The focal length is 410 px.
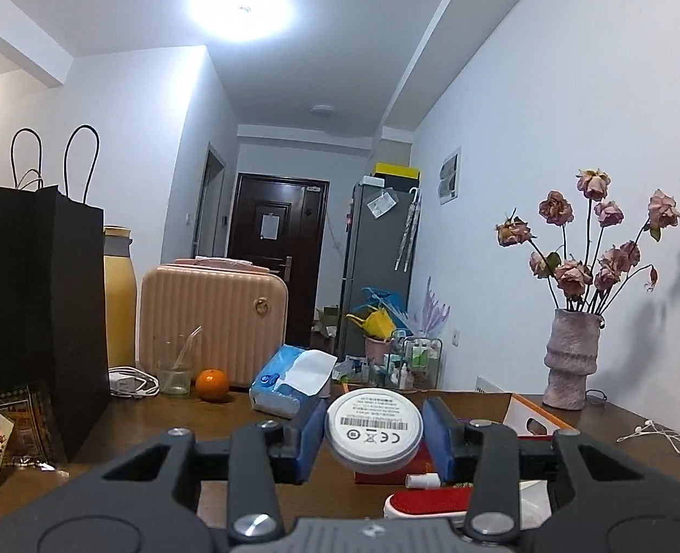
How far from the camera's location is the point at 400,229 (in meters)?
3.458

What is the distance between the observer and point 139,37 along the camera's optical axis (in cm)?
261.9

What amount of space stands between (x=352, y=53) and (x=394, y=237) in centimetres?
160.0

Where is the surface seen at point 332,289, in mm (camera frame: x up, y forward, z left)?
(-160, 5143, 93)

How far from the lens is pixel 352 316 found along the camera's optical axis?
10.428ft

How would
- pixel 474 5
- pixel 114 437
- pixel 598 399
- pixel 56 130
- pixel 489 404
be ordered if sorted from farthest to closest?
pixel 56 130 > pixel 474 5 > pixel 598 399 > pixel 489 404 > pixel 114 437

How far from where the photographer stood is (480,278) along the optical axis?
2.012 m

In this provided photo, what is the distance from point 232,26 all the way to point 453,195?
2075 mm

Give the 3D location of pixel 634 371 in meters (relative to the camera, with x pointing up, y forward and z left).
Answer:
(-0.237, 0.838, -0.766)

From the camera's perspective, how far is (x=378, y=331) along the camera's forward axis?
2995 millimetres

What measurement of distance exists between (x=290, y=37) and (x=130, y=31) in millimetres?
1327

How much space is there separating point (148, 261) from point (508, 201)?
2.462 meters

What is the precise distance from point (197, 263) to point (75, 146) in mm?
2907

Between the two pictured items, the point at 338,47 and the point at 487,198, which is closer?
the point at 487,198

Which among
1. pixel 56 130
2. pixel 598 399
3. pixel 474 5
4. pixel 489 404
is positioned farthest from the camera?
pixel 56 130

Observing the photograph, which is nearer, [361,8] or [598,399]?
[598,399]

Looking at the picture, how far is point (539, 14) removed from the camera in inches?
56.81

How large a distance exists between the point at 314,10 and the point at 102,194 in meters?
2.067

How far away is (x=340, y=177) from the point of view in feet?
16.955

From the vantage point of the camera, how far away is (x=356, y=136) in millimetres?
4844

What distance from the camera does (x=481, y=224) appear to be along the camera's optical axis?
2.059 meters

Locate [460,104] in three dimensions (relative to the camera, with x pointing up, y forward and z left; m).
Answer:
(1.208, 2.567, -0.810)

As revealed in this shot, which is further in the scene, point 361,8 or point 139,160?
point 139,160
